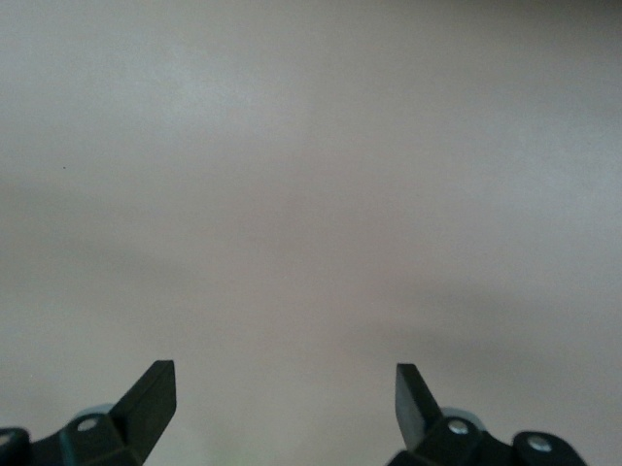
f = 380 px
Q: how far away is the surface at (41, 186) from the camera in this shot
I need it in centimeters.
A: 56.6 cm
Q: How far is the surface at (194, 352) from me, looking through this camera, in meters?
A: 0.594 m
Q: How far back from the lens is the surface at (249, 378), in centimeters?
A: 59.4 cm
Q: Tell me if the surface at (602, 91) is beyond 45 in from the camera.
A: no
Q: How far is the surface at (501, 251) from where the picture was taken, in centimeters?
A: 52.7 cm
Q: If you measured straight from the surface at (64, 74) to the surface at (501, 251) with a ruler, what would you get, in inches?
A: 26.5 in
